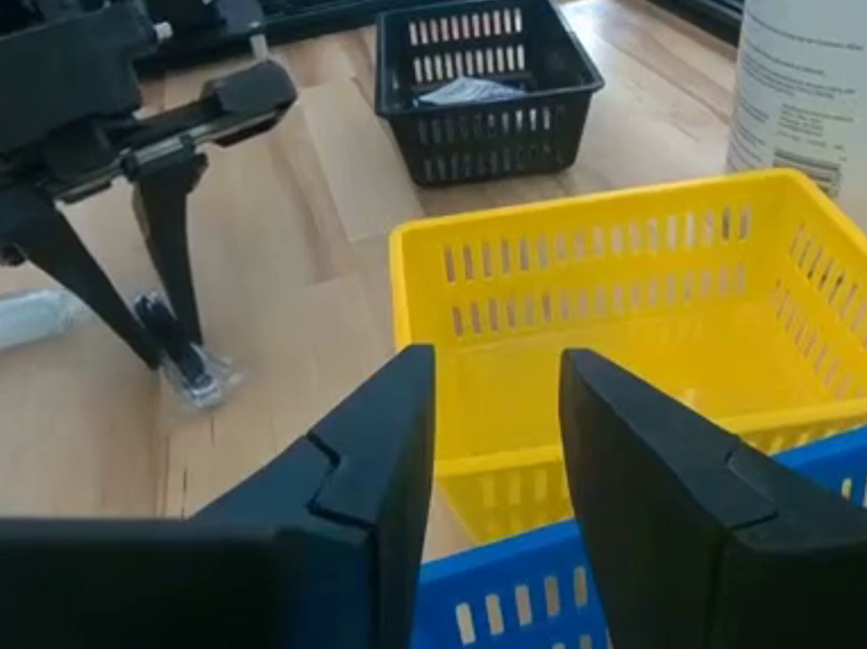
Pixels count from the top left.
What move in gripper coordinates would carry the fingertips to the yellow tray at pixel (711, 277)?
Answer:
0.095 m right; 0.057 m down; 0.170 m forward
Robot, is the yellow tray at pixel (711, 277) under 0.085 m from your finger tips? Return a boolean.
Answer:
false
